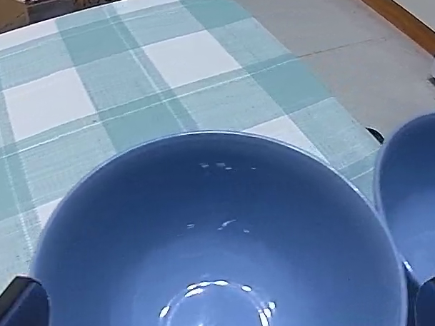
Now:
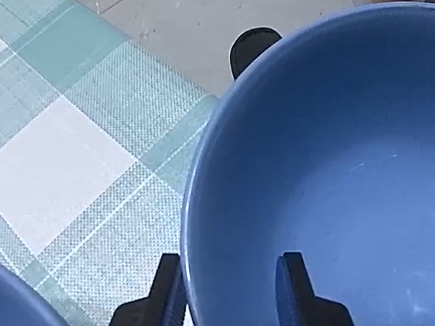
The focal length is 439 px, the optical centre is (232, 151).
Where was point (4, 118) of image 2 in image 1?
[240, 114]
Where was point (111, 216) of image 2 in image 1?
hidden
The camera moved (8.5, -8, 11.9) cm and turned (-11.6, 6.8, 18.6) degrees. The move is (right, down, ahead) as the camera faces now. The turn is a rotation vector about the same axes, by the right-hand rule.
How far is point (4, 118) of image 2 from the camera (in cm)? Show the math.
Match in image 1: (240, 114)
Lens distortion: too large to triangulate
Depth: about 25.2 cm
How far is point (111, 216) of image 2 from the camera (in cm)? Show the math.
Match in image 1: hidden, so can't triangulate
Depth: about 21.9 cm
